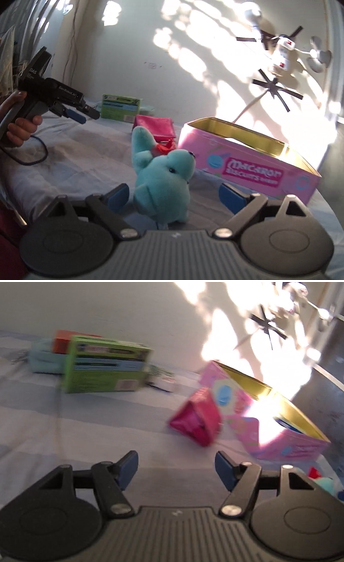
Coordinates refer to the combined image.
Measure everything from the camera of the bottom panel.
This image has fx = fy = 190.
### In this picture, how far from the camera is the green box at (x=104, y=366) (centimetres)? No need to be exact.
Looks like 25 cm.

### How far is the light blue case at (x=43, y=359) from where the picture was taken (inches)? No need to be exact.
9 in or so.

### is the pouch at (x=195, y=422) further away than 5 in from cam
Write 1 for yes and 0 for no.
1

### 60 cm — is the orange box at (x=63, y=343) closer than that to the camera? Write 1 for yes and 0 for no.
1

